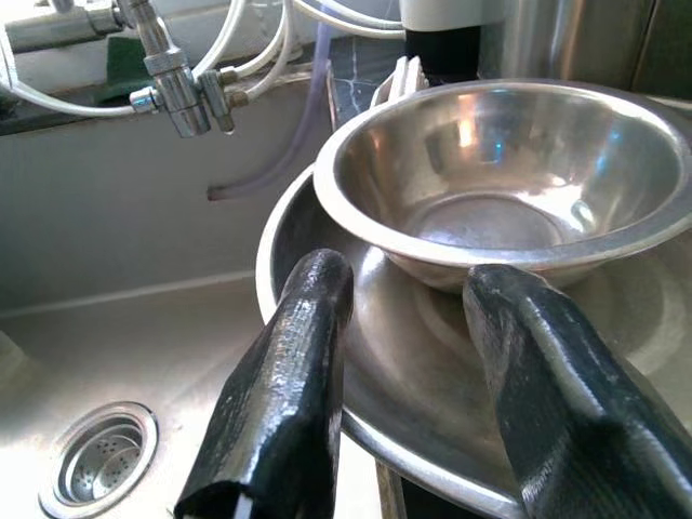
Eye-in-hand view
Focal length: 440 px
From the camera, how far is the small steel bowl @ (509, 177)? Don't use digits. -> nineteen centimetres
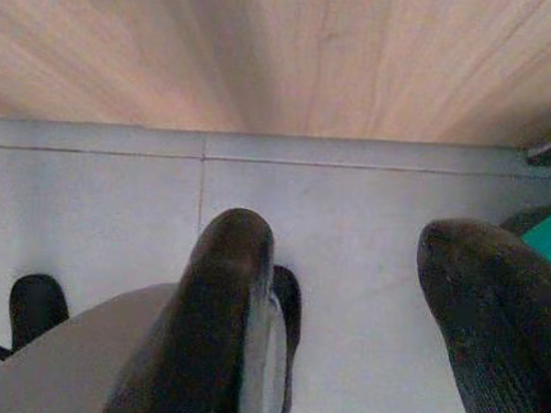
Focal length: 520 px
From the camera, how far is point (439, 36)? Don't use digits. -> thirty-one centimetres
